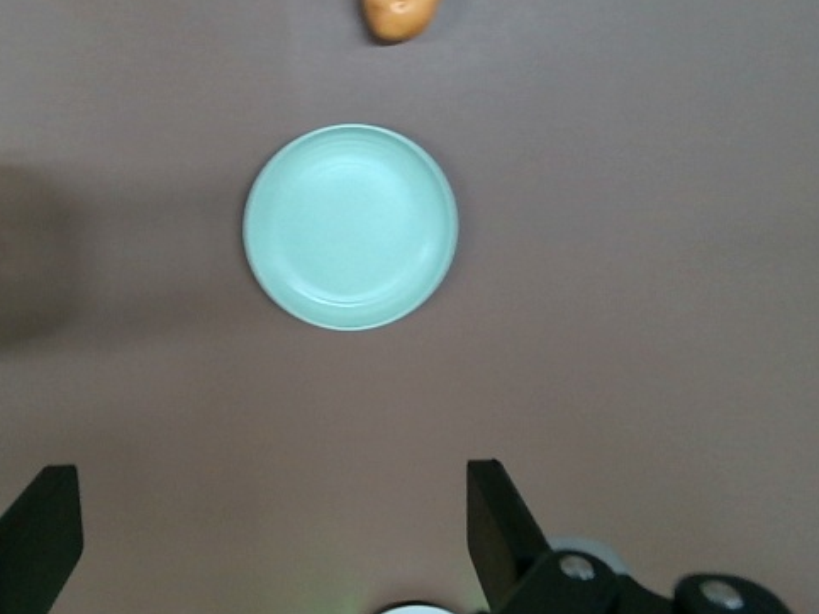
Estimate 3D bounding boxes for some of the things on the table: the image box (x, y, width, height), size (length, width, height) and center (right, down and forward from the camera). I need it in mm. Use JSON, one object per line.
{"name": "turquoise plate", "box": [244, 124, 214, 207], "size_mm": [196, 193, 21], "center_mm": [-56, -75, 624]}

